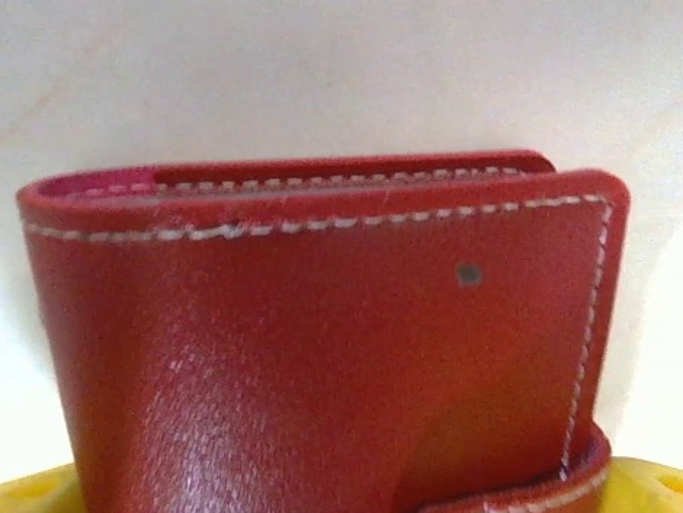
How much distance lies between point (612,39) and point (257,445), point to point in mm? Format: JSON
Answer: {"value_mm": 76}
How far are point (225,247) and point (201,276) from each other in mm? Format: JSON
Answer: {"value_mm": 4}
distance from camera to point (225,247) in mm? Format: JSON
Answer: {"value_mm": 60}
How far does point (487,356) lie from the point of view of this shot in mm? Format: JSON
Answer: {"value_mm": 70}
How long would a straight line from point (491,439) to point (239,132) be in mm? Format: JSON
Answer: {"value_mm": 54}
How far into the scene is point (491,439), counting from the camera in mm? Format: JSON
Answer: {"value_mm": 74}
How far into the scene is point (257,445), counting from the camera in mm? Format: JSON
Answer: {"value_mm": 66}
